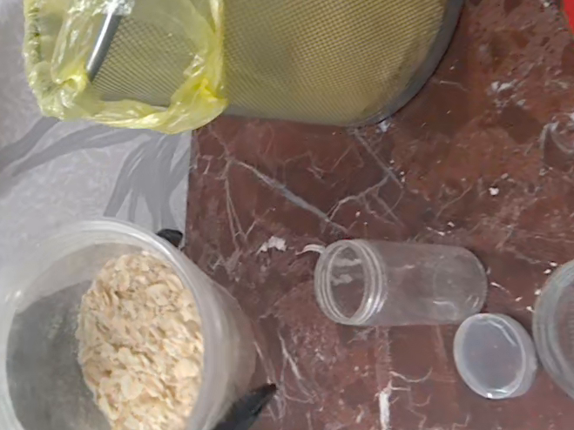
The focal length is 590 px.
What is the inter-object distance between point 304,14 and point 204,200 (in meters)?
0.432

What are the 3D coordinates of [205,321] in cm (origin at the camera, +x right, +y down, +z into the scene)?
(-2.6, 3.0, 17.9)

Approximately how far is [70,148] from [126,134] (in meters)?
0.089

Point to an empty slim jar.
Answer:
(399, 282)

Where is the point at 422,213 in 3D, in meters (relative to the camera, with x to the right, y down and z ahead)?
(0.108, -0.001, 0.501)

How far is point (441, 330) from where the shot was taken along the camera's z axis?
1.582 feet

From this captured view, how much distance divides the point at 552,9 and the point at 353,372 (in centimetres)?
31.9

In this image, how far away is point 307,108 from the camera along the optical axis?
48.8cm

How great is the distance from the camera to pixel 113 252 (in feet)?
0.625

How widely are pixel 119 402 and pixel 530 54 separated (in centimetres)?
36.8

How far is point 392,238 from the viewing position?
0.525 m

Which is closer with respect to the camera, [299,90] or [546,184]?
[546,184]

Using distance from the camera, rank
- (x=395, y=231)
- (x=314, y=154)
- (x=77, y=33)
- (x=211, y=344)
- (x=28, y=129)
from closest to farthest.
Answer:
(x=211, y=344)
(x=77, y=33)
(x=395, y=231)
(x=314, y=154)
(x=28, y=129)

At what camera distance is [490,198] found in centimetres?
45.5

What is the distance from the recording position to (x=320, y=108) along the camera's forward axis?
49.3 centimetres

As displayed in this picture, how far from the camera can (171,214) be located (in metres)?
0.910

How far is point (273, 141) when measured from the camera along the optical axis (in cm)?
67.3

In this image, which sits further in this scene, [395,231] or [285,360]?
[285,360]
